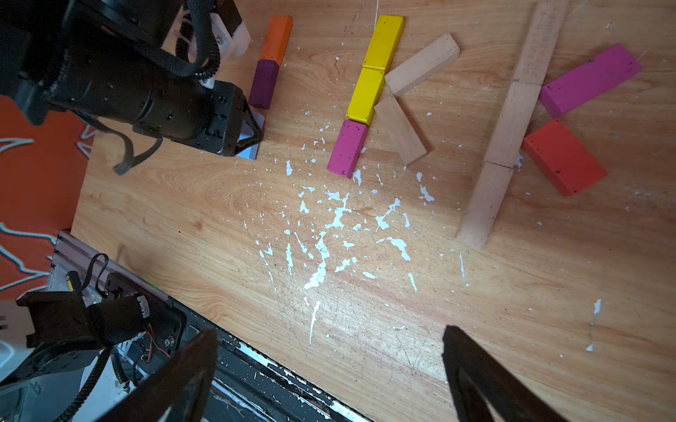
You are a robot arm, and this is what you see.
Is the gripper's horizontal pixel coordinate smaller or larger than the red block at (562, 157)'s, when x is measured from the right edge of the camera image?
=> larger
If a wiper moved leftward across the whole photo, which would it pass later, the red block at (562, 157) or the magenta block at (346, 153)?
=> the magenta block
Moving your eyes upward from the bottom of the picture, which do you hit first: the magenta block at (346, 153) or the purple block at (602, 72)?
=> the magenta block
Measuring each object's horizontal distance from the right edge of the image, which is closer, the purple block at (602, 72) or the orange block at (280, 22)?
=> the purple block
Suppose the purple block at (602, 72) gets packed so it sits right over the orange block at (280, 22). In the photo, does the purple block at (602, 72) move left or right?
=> left
